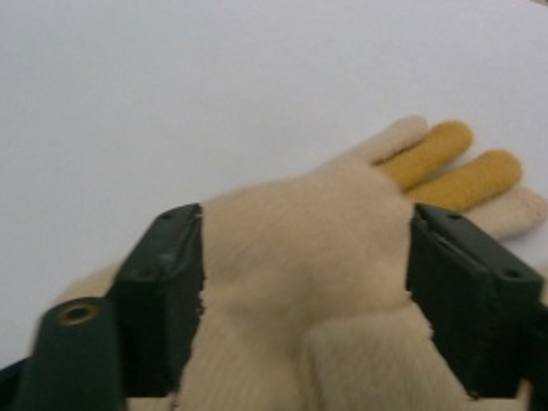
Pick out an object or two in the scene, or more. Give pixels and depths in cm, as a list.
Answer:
- cream glove (317, 242): 14.4 cm

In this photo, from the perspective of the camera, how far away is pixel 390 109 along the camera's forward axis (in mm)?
226

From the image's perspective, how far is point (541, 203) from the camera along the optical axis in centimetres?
18.3

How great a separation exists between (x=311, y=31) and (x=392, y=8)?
2.44 inches

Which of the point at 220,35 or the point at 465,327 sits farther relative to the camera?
the point at 220,35

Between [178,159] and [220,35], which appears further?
[220,35]

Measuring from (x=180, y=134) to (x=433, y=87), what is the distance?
14.1 centimetres

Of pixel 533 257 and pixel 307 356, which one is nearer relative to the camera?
pixel 307 356

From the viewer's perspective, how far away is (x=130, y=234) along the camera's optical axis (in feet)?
0.580

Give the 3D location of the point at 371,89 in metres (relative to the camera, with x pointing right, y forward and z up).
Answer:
(0.054, 0.234, 0.064)

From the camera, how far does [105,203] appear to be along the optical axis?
0.607ft

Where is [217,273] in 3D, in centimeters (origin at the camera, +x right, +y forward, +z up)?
(-1.9, 14.1, -2.3)

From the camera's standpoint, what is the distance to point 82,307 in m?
0.066

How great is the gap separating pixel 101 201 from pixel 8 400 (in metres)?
0.134

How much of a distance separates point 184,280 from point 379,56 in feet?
0.708

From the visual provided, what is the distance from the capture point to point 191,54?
0.244 metres

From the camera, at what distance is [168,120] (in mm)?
215

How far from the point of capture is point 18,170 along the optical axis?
0.635 ft
